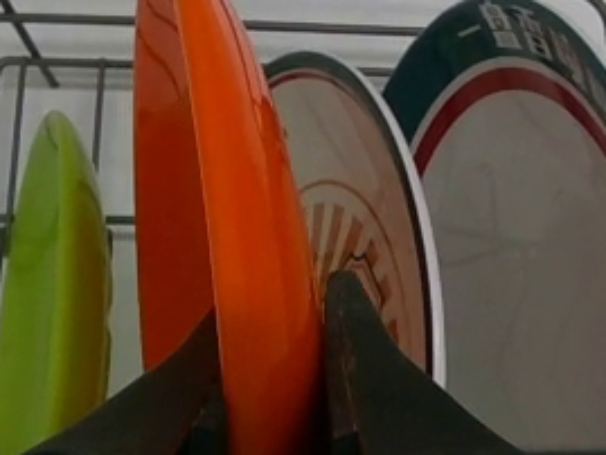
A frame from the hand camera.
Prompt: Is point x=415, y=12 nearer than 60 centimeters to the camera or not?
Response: yes

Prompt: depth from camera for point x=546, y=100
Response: It's roughly 21.5 centimeters from the lens.

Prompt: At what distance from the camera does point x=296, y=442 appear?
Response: I'd say 9.9 centimeters.

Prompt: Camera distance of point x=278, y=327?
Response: The camera is 10.0 centimeters from point x=278, y=327.

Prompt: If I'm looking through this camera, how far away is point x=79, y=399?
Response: 21.8 centimeters from the camera.

